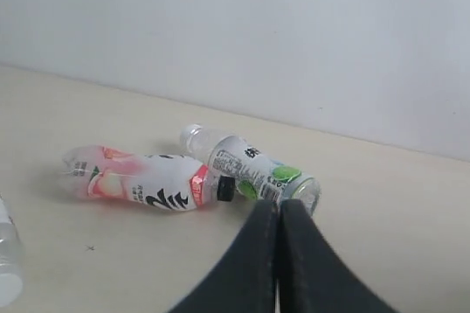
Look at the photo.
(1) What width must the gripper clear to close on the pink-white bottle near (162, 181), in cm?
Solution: 5.8 cm
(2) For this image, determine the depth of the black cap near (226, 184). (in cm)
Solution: 52.9 cm
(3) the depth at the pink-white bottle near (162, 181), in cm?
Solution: 50.6 cm
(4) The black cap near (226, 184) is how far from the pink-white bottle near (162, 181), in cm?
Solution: 7.7 cm
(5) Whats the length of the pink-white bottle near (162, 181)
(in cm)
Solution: 20.3 cm
